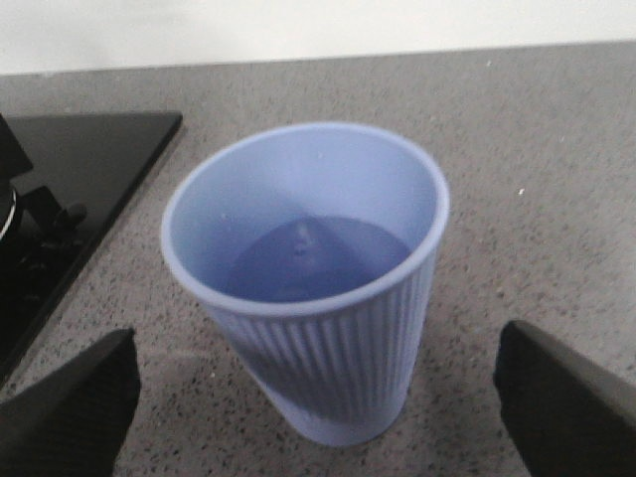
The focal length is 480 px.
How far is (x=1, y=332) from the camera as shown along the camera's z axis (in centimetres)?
25.6

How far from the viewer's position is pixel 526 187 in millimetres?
301

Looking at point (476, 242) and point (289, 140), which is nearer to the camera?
point (289, 140)

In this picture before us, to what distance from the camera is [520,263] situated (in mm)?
256

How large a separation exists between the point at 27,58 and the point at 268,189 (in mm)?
471

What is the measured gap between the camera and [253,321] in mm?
121

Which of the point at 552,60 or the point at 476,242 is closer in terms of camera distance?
the point at 476,242

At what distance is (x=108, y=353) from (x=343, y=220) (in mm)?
113

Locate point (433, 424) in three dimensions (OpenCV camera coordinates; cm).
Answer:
(4.5, 8.0, 19.9)

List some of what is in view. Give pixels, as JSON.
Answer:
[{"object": "light blue ribbed cup", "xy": [309, 288]}]

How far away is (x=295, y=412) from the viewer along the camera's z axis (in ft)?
0.565

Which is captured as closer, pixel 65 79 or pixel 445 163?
pixel 445 163

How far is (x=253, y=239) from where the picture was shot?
18.3 centimetres

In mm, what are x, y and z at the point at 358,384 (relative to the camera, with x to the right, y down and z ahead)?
(11, 48, 150)

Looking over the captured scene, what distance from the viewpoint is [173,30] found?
0.478m

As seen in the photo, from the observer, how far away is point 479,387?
208 mm

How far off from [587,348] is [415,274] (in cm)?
13.7
